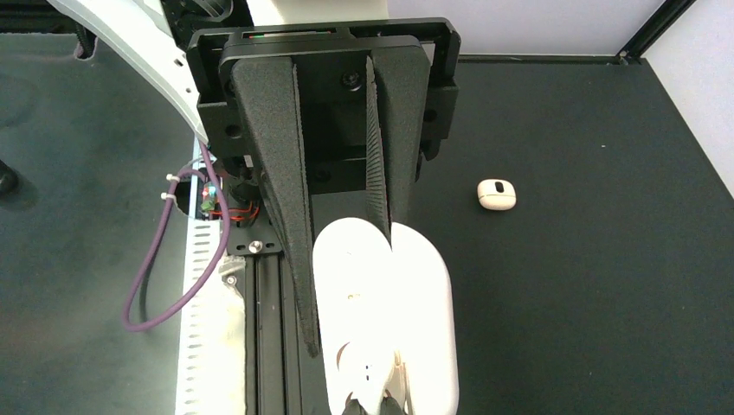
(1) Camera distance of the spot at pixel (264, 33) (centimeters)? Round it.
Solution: The camera is 14 cm from the spot at pixel (264, 33).
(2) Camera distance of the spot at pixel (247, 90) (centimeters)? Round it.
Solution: The camera is 12 cm from the spot at pixel (247, 90).
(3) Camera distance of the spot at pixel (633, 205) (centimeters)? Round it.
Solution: The camera is 57 cm from the spot at pixel (633, 205).
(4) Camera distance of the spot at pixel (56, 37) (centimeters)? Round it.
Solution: The camera is 58 cm from the spot at pixel (56, 37).
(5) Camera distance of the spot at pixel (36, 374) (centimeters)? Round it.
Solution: The camera is 38 cm from the spot at pixel (36, 374).
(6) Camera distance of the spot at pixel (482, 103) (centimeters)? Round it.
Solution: The camera is 63 cm from the spot at pixel (482, 103).
